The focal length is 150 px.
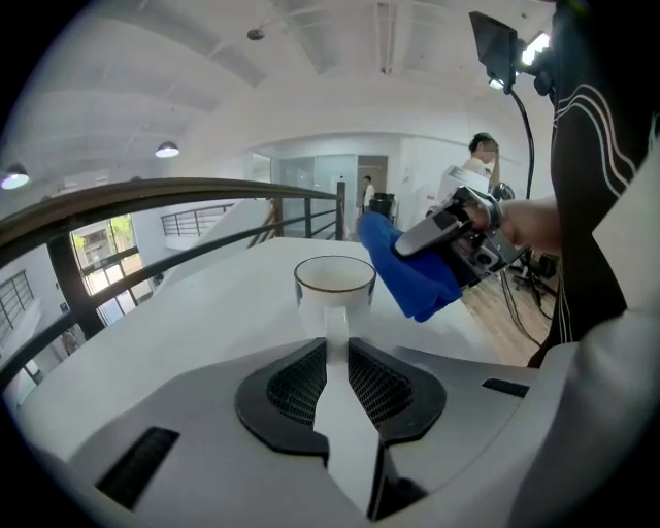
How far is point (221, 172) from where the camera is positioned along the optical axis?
3.462 meters

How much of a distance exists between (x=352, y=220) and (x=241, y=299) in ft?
16.700

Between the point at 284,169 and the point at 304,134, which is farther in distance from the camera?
the point at 284,169

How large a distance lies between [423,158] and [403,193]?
126.9 cm

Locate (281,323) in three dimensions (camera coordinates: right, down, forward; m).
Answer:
(-0.082, 0.093, 0.228)

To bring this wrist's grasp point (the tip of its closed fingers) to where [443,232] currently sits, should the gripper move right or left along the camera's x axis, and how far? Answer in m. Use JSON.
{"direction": "right", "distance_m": 0.120}

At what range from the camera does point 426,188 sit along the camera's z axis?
2414 millimetres

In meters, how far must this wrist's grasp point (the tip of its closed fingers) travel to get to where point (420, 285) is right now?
0.096

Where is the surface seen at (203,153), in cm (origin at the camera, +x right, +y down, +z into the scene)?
(-372.8, -317.8, 313.3)

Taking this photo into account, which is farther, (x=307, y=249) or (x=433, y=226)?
(x=307, y=249)

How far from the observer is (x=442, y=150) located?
2211 mm

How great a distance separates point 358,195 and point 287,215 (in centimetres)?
242.6

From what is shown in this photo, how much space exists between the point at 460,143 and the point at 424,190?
4.169ft

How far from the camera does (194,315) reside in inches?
8.63

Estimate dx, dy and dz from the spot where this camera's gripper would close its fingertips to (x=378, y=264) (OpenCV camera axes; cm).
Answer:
(4.5, -5.2, 6.9)

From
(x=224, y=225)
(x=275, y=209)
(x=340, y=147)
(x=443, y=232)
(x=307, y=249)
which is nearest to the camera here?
(x=443, y=232)

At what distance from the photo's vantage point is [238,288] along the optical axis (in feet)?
1.013

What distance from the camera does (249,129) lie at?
271.9 cm

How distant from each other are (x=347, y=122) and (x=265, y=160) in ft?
10.575

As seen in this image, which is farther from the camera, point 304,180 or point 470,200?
point 304,180

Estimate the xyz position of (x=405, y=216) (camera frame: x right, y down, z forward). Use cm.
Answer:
(179.3, -118.7, 359.9)

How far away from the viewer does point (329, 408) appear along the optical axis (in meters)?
0.125

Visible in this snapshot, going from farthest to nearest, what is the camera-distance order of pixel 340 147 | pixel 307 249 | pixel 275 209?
pixel 340 147
pixel 275 209
pixel 307 249

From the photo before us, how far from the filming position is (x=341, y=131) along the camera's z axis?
2.444 metres

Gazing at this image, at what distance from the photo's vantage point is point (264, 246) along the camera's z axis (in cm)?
58.8

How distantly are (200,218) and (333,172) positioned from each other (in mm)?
4741

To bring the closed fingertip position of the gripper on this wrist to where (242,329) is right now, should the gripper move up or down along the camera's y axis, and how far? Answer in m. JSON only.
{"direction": "down", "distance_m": 0.048}
